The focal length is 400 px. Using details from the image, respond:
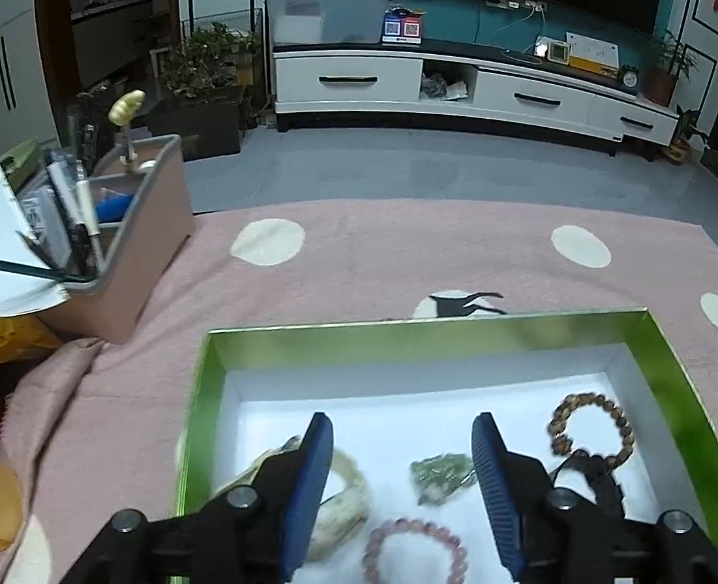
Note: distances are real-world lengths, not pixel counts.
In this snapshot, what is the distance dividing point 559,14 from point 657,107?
0.715 meters

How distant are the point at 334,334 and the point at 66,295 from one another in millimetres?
201

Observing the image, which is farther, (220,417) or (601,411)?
(601,411)

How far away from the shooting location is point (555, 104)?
1532mm

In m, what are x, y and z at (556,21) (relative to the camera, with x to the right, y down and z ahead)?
(0.929, -1.377, 1.483)

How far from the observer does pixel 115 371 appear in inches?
10.47

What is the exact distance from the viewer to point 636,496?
19.1cm

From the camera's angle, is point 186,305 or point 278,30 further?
point 278,30

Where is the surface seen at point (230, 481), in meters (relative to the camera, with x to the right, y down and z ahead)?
(-0.075, 0.104, 0.200)

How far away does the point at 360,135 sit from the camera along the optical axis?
63.85 inches

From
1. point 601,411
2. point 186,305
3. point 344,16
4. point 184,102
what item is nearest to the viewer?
point 601,411

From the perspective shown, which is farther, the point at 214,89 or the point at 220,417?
the point at 214,89

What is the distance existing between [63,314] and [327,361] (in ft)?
0.713

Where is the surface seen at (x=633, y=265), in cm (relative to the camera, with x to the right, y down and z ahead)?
(29.7, -3.4, 36.3)

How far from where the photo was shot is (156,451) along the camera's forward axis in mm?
223

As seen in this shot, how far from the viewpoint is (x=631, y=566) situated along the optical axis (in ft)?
0.169

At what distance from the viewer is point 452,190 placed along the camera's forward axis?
131.7 cm

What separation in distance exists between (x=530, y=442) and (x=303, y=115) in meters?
1.689

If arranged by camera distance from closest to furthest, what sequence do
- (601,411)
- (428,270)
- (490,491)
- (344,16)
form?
(490,491), (601,411), (428,270), (344,16)

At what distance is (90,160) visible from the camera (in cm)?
29.7

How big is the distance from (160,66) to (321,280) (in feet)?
11.733

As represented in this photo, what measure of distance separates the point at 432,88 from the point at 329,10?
0.565m

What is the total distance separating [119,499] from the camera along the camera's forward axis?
0.197m
